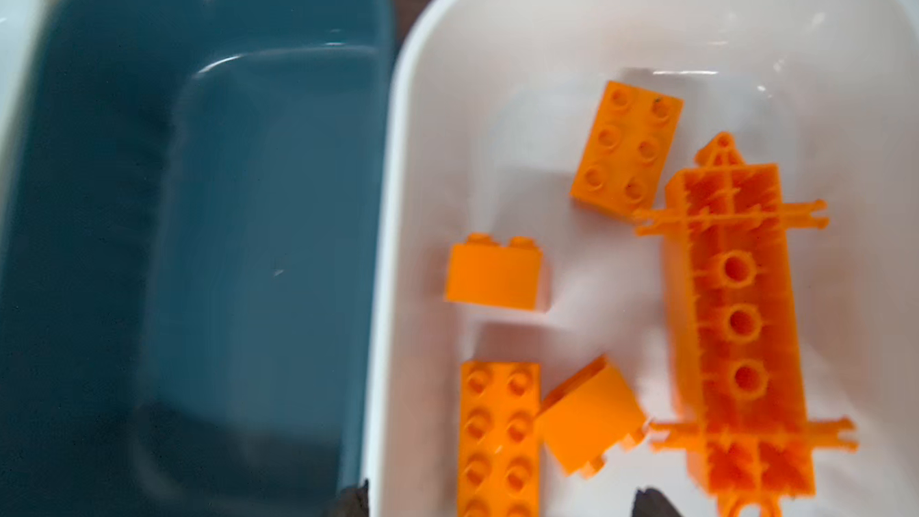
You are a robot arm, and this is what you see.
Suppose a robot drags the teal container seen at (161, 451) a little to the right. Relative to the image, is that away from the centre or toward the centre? Toward the centre
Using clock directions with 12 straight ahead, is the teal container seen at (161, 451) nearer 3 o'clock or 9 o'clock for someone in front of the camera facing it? 3 o'clock
